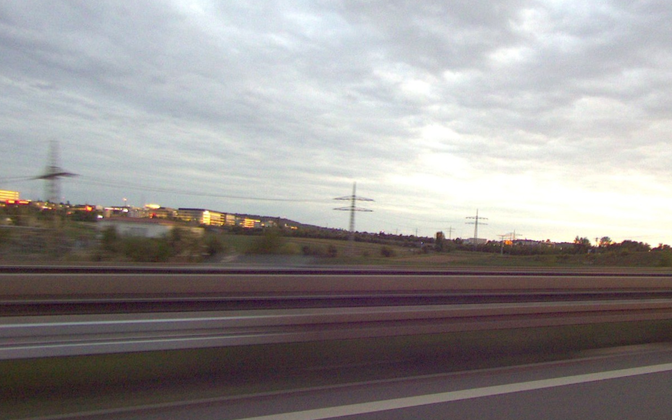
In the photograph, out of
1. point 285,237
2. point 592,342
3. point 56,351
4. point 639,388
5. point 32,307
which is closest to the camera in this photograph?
point 56,351

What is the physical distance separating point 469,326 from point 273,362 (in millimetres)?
2671

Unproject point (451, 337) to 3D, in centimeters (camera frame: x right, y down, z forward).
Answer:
(176, 185, 799)

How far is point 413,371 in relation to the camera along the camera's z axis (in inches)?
260

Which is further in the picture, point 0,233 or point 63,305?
point 0,233

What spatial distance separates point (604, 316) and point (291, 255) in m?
40.6

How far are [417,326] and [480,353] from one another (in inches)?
50.7

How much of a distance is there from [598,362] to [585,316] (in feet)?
3.03

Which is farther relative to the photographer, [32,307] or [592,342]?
[592,342]

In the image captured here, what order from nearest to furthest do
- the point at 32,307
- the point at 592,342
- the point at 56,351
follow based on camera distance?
the point at 56,351 → the point at 32,307 → the point at 592,342

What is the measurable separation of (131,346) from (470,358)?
4.12 metres

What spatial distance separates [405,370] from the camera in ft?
21.6

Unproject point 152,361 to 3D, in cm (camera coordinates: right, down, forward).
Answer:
(-232, 186, 713)

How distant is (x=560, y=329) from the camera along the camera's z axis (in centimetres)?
853

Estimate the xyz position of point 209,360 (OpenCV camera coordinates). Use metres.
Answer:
(-1.44, 1.66, 6.32)

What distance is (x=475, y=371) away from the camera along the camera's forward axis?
6667 millimetres

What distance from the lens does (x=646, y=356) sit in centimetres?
802

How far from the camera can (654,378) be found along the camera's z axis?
6.43 metres

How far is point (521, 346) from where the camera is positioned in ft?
26.5

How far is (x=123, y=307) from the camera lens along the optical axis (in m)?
8.38

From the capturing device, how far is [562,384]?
20.3 ft

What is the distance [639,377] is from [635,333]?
3.72 m

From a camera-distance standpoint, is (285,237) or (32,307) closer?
(32,307)
